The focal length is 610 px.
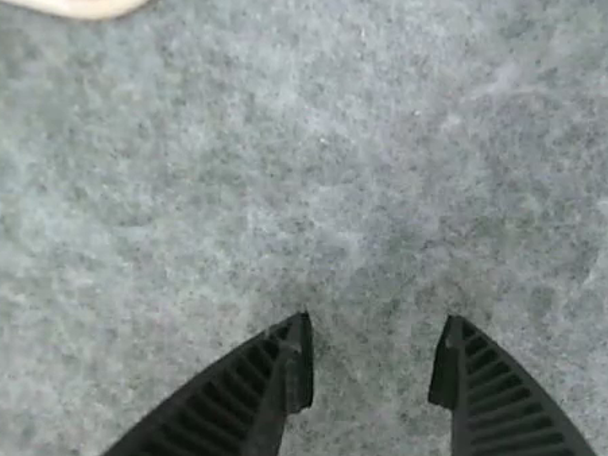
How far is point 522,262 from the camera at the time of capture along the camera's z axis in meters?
0.135

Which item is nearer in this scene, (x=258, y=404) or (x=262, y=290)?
(x=258, y=404)

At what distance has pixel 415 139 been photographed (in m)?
0.131

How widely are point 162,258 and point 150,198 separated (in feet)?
0.040

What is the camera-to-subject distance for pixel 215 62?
0.412 feet

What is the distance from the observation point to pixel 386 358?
133 millimetres

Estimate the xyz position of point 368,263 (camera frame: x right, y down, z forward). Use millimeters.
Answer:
(14, 8, 131)

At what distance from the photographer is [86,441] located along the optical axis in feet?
0.421

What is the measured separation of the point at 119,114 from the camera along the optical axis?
12.4cm

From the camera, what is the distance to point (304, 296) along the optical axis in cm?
13.0

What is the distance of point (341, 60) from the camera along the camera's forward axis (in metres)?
0.128

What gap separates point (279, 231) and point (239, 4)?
0.047 meters

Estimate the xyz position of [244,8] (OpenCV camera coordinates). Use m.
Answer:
(-0.012, -0.044, 0.126)

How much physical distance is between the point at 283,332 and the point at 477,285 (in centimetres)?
4.6

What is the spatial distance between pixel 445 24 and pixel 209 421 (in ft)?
0.305

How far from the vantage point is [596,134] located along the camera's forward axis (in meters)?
0.135

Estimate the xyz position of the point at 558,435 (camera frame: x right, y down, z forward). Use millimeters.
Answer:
(42, 34, 98)

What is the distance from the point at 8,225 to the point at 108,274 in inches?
0.82

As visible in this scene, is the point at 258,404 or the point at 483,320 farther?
the point at 483,320

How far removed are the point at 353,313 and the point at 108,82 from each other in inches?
2.69

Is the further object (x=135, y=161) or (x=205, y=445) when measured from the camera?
(x=135, y=161)
